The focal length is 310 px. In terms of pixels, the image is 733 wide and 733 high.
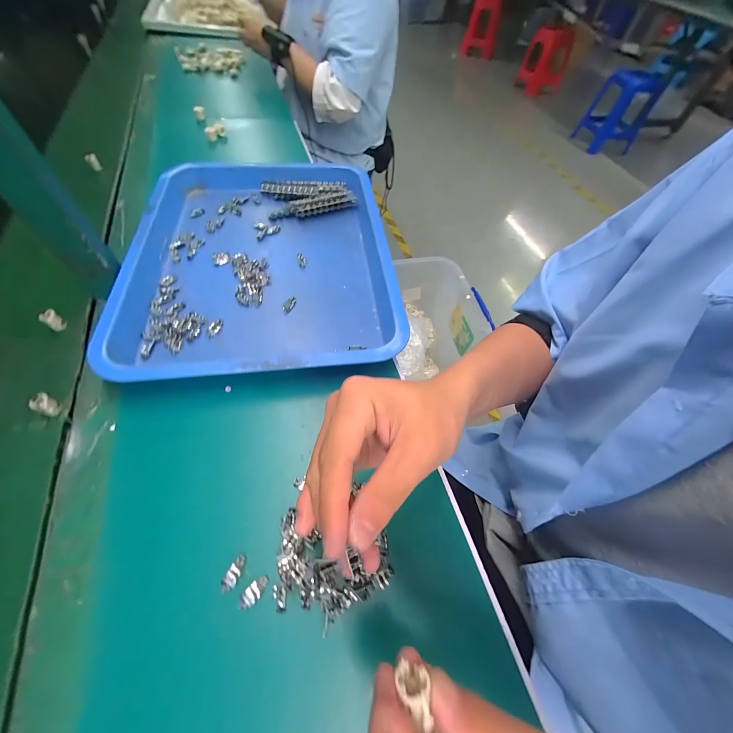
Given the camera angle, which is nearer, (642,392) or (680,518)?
(680,518)

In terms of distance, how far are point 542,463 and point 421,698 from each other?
0.252 m

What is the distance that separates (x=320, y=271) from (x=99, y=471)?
340mm

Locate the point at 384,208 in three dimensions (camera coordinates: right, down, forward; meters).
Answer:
(0.109, -0.928, 1.815)

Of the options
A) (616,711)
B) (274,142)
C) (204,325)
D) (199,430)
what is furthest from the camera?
(274,142)

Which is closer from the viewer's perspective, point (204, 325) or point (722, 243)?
point (722, 243)

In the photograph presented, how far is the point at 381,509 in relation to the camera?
0.515 feet

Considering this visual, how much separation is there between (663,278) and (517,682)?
297 mm

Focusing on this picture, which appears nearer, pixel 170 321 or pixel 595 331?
pixel 595 331

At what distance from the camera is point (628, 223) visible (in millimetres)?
273

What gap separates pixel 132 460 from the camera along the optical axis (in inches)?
12.06

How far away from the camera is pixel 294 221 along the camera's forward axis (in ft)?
1.653

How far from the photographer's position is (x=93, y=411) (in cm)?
32.3

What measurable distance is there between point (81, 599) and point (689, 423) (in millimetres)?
441

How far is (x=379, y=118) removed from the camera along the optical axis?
0.974 meters

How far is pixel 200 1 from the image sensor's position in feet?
4.180

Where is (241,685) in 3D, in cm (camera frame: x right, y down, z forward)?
(-11.1, 28.3, 27.3)

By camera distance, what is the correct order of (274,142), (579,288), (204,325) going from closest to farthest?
(579,288) → (204,325) → (274,142)

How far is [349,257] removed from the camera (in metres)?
0.476

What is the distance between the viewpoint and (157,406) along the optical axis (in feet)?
1.072

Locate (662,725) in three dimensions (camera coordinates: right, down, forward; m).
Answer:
(0.181, 0.219, 0.189)

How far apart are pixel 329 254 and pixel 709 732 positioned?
53.8 centimetres

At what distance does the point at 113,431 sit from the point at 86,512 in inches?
2.94
